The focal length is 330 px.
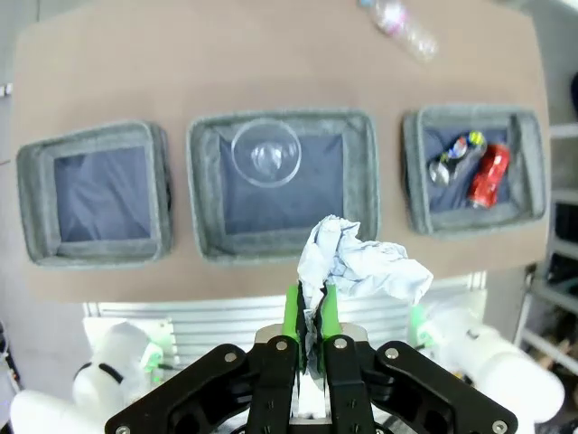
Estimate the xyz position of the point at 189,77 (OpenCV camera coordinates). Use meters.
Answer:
(-0.179, -0.249, 0.512)

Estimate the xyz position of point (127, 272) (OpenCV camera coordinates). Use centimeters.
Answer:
(-30.8, 9.6, 55.6)

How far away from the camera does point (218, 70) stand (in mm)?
515

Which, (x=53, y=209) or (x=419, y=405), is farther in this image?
(x=53, y=209)

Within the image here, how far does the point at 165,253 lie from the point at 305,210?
0.246 m

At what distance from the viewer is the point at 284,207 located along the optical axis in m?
0.557

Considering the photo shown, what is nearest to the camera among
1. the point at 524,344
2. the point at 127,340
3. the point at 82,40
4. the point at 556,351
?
the point at 82,40

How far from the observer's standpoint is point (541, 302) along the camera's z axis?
164.8 centimetres

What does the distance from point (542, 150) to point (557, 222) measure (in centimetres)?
135.6

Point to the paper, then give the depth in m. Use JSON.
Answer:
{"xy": [360, 266], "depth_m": 0.135}

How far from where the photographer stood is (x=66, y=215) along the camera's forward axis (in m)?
0.522

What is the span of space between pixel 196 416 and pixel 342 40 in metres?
0.594

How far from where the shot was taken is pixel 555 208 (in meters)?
1.413

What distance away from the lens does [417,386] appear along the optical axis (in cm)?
8.7

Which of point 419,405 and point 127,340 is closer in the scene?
point 419,405

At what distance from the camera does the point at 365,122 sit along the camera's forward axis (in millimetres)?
491

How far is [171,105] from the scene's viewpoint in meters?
0.517

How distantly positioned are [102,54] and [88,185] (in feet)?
0.820
